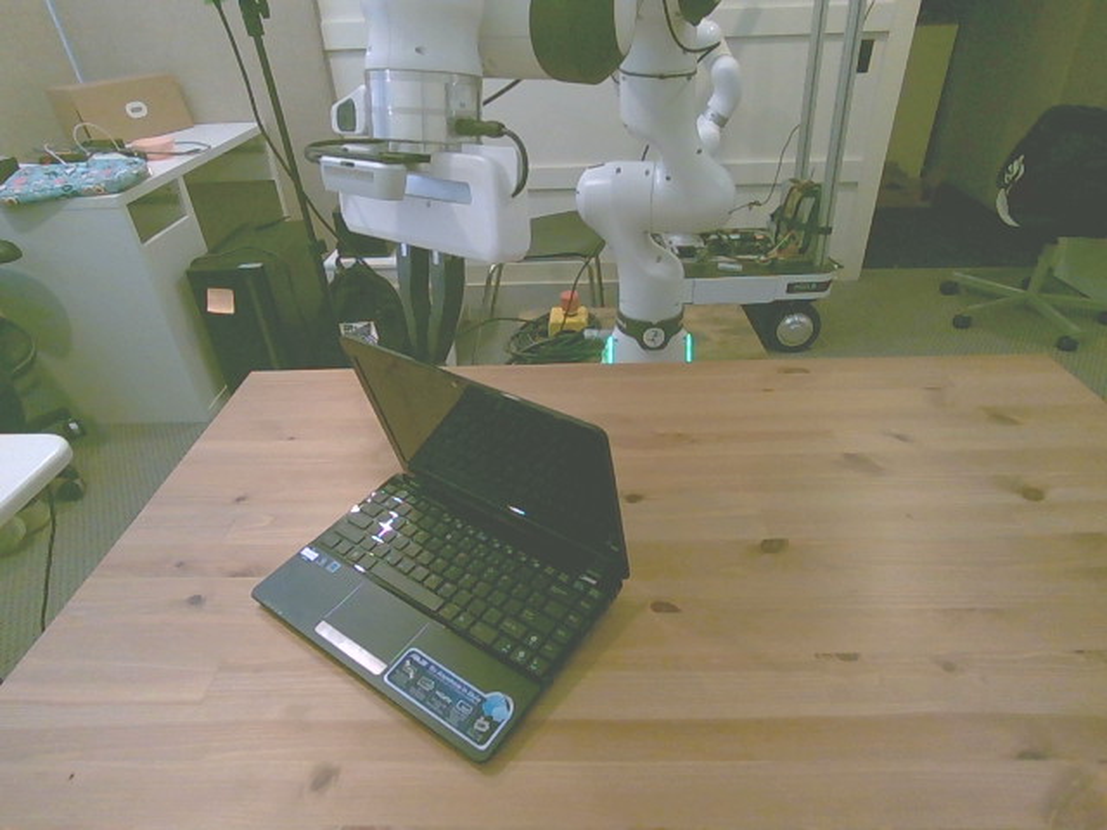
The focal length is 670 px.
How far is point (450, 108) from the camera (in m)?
0.480
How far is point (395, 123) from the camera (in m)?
0.480
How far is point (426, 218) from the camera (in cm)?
51.9
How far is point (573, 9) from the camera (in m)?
0.479
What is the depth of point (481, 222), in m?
0.480
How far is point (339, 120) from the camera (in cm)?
53.5
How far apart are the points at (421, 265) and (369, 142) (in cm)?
10.2
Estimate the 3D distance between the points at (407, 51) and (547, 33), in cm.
10.7
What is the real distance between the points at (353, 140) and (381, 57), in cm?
8.7
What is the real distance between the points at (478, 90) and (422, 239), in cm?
11.6
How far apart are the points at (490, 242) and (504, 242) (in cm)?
1.0
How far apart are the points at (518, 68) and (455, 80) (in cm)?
8.4
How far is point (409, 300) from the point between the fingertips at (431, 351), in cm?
4.9
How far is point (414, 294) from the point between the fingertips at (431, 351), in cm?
5.1
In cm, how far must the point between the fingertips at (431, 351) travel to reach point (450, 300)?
6.0
